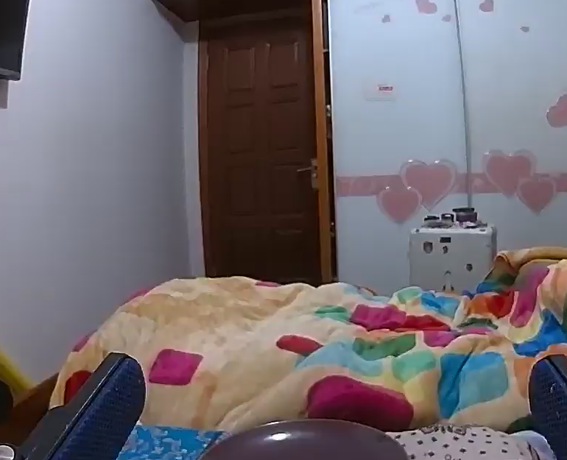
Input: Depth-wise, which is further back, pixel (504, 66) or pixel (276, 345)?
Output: pixel (504, 66)
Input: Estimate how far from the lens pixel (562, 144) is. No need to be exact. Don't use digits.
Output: one hundred ninety-six centimetres
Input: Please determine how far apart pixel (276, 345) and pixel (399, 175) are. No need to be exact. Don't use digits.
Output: one hundred fifty-eight centimetres
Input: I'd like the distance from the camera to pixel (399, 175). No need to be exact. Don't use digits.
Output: two hundred nineteen centimetres
